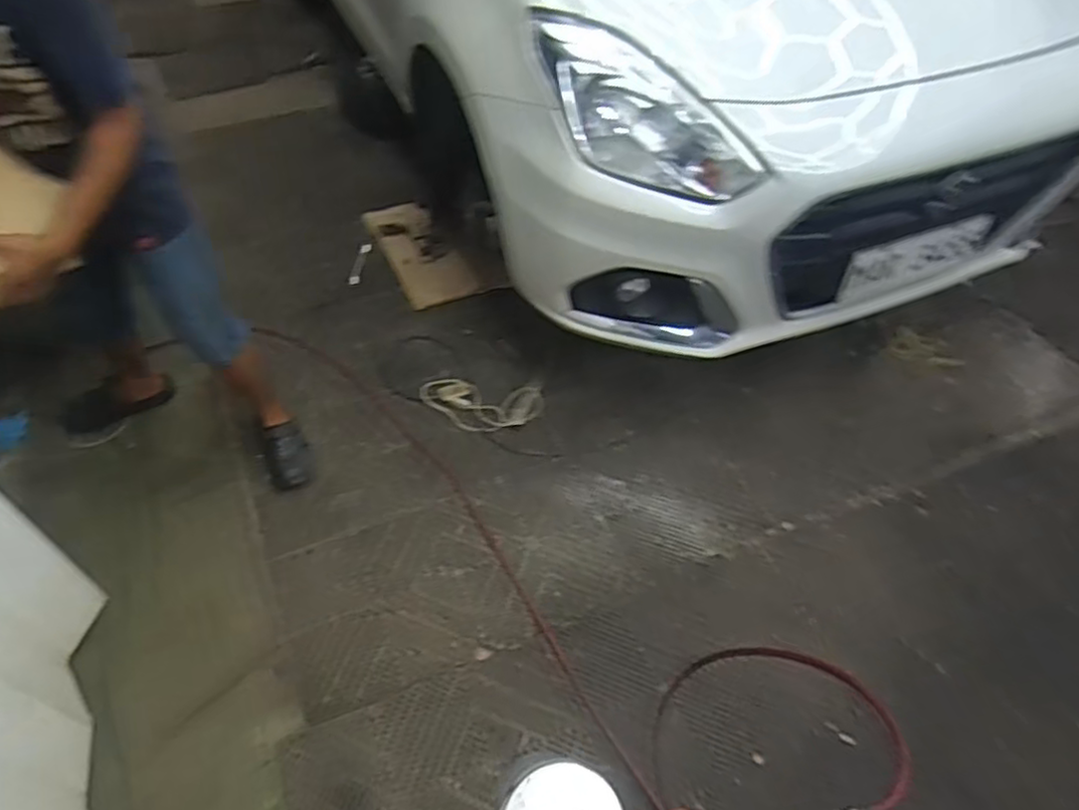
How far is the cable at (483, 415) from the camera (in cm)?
195.4
